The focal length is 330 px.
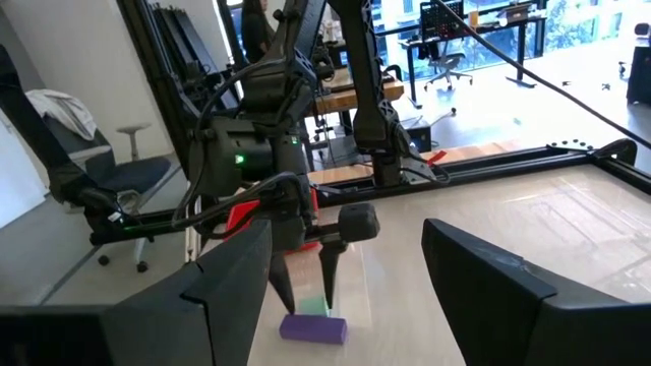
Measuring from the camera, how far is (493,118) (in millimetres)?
3072

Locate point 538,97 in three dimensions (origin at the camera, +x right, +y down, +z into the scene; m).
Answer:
(2.175, -0.836, 3.314)

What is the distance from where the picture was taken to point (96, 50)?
295.2 centimetres

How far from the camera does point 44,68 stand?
299.8 centimetres

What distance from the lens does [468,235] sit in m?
0.093

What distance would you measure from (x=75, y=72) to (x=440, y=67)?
3714 millimetres

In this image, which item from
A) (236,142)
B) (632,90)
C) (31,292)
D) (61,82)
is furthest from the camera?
(61,82)

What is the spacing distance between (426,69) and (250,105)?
388.7 cm

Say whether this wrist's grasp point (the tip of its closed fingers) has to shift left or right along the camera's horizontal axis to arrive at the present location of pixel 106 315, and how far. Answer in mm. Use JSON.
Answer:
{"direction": "left", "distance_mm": 33}

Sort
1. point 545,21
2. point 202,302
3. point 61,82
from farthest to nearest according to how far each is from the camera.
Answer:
point 545,21 > point 61,82 > point 202,302

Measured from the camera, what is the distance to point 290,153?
338 millimetres

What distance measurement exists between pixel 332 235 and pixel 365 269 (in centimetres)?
13.0

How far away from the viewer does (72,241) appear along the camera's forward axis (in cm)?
261.3

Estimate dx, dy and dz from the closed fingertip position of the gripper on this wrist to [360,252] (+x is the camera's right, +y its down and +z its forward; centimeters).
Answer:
(4.4, 9.1, 38.7)

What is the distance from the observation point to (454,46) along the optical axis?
3.679m

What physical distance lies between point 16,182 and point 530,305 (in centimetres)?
425.8

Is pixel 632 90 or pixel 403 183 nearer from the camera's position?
pixel 403 183

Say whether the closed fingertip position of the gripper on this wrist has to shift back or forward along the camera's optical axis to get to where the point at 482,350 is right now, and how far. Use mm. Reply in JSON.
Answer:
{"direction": "back", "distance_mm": 33}

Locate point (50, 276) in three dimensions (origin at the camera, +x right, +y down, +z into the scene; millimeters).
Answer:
(-1843, 650, 2199)

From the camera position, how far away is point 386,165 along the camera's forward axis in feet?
2.038

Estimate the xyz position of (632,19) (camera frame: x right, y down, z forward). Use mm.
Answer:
(3236, -1675, 3438)

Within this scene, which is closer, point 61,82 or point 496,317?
point 496,317

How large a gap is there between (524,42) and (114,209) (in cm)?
431.4

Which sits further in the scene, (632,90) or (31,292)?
(632,90)

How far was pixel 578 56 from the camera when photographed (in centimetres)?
365.3

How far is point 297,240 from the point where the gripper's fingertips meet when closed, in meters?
0.212

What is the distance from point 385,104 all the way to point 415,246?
244mm
